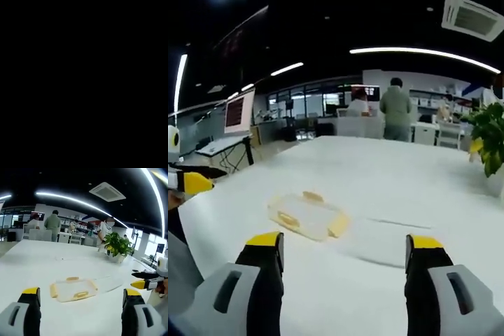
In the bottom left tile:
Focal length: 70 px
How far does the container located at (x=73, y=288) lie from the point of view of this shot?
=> 28.8 cm
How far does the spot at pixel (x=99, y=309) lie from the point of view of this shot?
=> 20.6 cm
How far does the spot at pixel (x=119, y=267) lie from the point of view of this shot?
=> 67.3 cm
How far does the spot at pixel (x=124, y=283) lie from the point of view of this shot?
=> 40.3 cm
